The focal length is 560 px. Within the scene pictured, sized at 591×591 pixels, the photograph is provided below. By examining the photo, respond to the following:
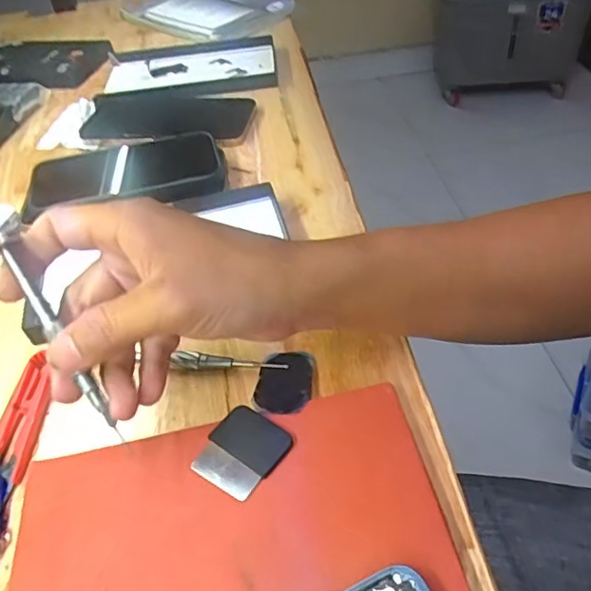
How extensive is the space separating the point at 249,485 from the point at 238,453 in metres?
0.019

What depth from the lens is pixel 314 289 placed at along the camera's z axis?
26.2 centimetres

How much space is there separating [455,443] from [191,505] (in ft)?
2.977

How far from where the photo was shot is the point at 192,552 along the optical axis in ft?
0.834

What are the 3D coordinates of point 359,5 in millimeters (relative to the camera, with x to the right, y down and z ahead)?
(204, -916, 1765)

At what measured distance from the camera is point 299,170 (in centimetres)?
47.8

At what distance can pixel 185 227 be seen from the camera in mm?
253

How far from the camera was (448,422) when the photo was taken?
1084 millimetres

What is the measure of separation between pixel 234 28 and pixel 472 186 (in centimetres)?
133.7

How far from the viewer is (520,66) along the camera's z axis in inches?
65.03

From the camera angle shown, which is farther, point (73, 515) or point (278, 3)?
point (278, 3)

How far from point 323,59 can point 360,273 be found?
1.819m

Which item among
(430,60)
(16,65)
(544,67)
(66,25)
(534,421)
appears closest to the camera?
(16,65)

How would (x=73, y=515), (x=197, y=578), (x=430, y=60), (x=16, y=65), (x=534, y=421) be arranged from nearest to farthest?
(x=197, y=578), (x=73, y=515), (x=16, y=65), (x=534, y=421), (x=430, y=60)

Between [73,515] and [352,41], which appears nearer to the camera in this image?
[73,515]

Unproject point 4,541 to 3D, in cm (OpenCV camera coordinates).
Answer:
(-14.1, 11.9, 27.8)

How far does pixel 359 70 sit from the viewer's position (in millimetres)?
1910

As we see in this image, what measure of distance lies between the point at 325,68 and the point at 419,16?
13.34 inches

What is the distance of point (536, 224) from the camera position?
0.305 metres

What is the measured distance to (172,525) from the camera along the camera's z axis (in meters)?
0.265

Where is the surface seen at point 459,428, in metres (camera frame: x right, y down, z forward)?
(0.324, 0.264, 1.074)

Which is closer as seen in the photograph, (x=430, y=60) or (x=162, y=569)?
(x=162, y=569)

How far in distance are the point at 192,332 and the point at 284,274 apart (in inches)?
1.92
